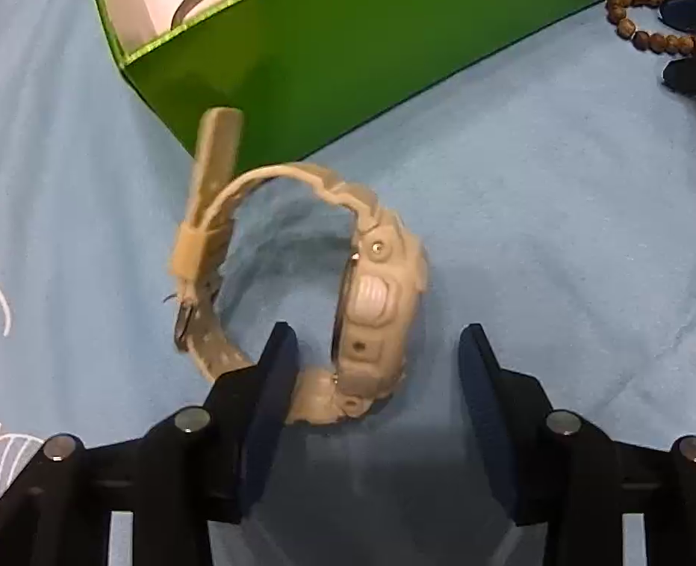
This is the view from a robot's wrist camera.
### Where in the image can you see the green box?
(451, 13)

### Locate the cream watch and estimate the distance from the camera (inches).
(368, 297), 4 inches

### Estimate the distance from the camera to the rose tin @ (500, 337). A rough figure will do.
No rose tin visible.

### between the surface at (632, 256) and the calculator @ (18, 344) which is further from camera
Calculator not visible.

